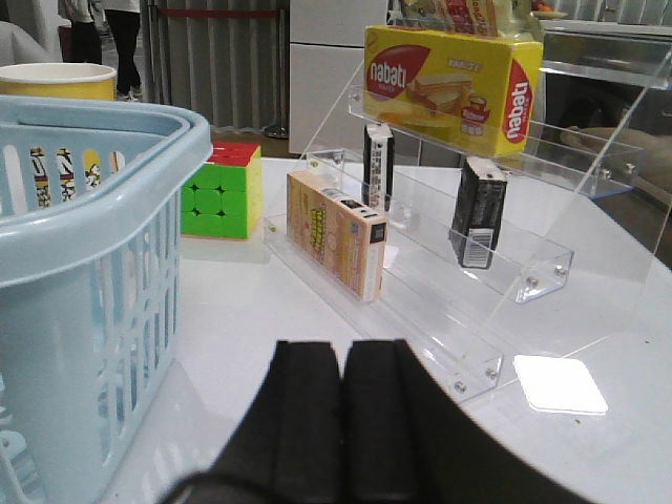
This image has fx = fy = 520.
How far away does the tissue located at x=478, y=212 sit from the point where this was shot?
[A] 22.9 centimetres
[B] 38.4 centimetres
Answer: B
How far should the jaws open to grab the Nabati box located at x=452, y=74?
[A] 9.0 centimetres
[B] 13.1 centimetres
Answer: A
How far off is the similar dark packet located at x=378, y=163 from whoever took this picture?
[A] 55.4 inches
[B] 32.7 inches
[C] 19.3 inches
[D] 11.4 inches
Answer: C
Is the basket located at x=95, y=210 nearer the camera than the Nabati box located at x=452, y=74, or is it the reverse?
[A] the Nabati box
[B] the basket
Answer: B
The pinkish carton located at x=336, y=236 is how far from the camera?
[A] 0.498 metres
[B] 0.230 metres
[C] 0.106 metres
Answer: A
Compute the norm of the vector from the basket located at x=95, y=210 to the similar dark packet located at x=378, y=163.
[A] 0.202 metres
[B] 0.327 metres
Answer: B
